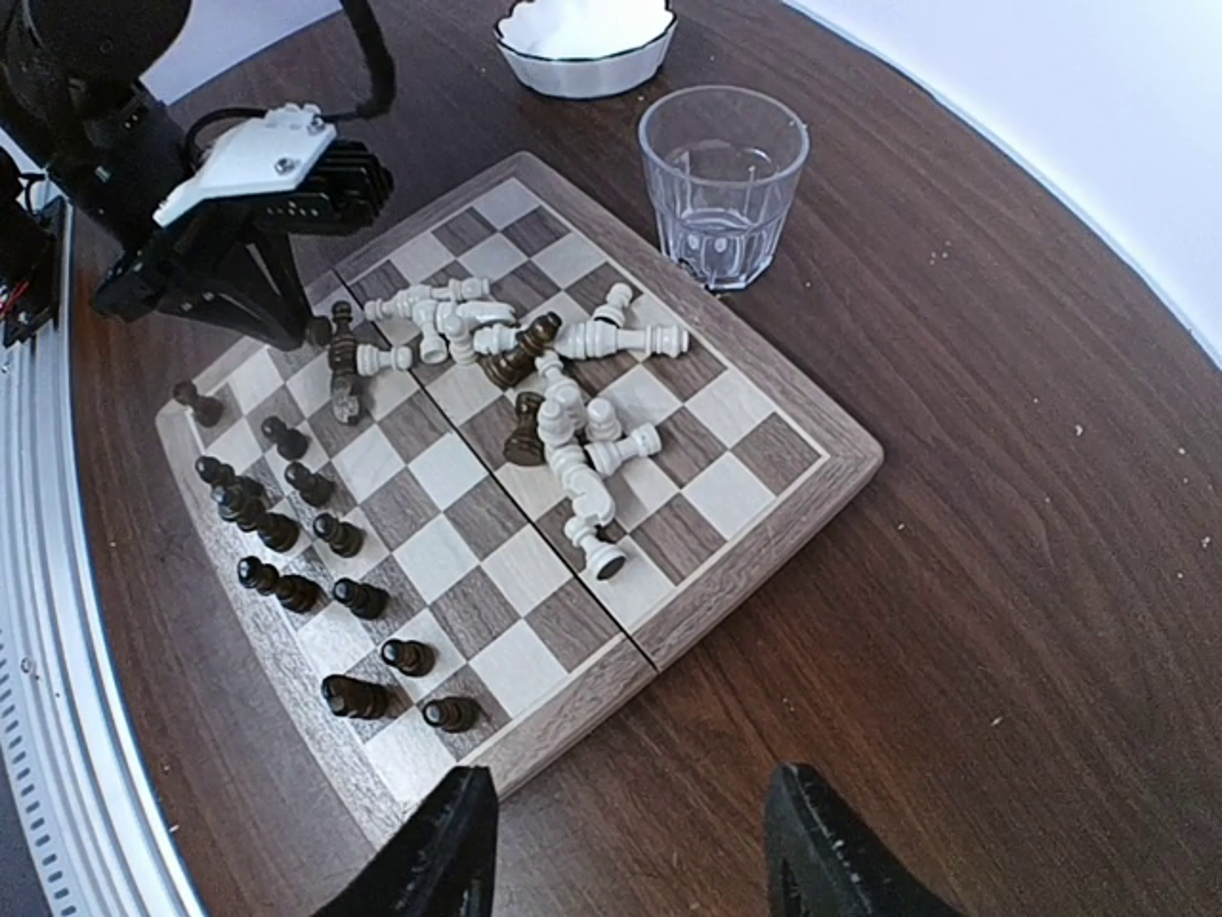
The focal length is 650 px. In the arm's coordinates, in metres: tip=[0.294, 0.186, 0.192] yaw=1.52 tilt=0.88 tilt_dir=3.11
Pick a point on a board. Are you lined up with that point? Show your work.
Board: at (548, 644)
Where the gripper would land if lowered straight down: (645, 771)
Gap right in the image: about -0.038 m
Gap up in the image: about 0.053 m
Image right, in the arm's axes = (cos(yaw), sin(yaw)) = (cos(1.52), sin(1.52)) = (0.051, 0.999)
Image up, in the arm's axes = (-sin(yaw), cos(yaw)) = (-0.999, 0.051)
Move = gap right * image right + gap up * image up = -0.038 * (0.051, 0.999) + 0.053 * (-0.999, 0.051) = (-0.055, -0.035) m
Target = tip + move = (0.294, 0.186) + (-0.055, -0.035) = (0.239, 0.151) m
Distance to move = sqrt((-0.055)^2 + (-0.035)^2) = 0.065 m
Lined up (within 0.02 m)? 0.065 >= 0.02, so no
